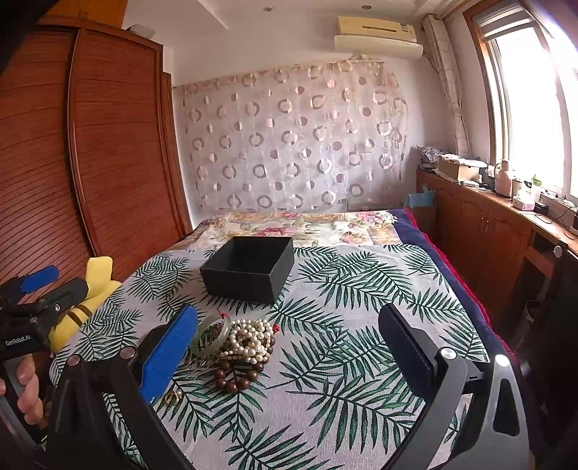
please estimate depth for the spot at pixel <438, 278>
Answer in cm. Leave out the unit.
33
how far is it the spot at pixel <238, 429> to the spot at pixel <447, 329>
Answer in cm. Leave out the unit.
29
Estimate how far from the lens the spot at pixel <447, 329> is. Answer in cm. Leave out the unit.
23
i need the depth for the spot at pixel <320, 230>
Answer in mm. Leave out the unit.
1333
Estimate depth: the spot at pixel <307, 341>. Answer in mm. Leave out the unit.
267
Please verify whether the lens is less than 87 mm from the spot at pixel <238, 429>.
no
